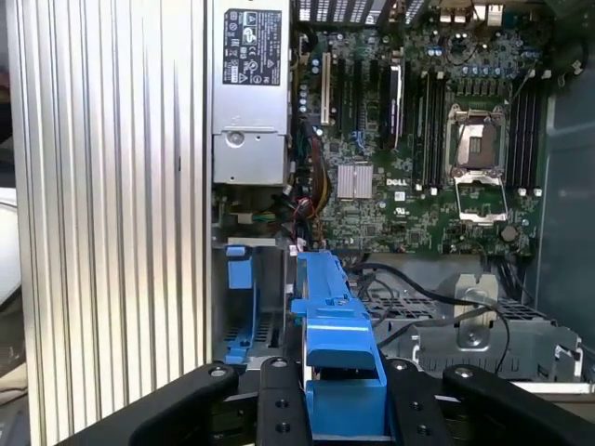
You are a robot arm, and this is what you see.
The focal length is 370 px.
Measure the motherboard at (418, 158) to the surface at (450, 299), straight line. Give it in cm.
approximately 18.3 centimetres
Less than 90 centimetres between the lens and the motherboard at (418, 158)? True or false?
true
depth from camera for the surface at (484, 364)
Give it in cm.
approximately 41.9 centimetres
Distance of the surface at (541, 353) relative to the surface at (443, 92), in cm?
approximately 33.3 centimetres
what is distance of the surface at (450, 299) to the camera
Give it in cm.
approximately 41.6 centimetres
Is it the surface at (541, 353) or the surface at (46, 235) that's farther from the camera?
the surface at (46, 235)
